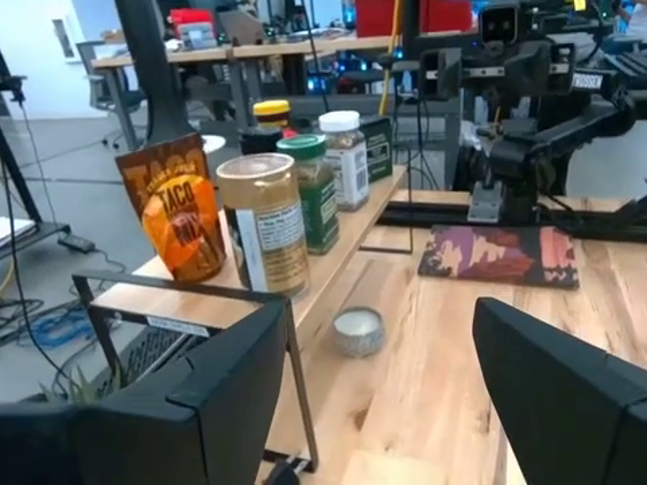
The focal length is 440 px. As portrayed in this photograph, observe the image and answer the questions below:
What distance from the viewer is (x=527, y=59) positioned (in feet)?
1.562

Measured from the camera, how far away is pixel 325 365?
0.495 metres

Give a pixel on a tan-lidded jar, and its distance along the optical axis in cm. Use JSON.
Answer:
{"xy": [262, 221], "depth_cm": 31.4}

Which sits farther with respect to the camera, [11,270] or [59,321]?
[11,270]

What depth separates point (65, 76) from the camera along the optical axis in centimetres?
485.9

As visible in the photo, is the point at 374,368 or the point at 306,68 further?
the point at 306,68

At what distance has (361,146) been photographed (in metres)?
0.489

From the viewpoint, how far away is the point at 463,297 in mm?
581

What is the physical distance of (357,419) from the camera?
0.422 metres

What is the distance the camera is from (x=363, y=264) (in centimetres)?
68.5

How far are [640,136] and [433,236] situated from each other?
345.9 cm

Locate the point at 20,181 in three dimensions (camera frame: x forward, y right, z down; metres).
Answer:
(2.659, -1.793, -0.363)

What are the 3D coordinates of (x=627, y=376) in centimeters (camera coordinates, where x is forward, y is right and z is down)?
(6.4, 4.7, 2.1)

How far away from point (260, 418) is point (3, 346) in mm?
2301

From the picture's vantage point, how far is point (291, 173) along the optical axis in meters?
0.318

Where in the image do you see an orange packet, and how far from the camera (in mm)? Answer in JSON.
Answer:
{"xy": [178, 214], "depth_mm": 385}

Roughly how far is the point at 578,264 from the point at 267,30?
2496mm

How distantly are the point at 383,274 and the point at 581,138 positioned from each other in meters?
0.419

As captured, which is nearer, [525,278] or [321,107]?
[525,278]
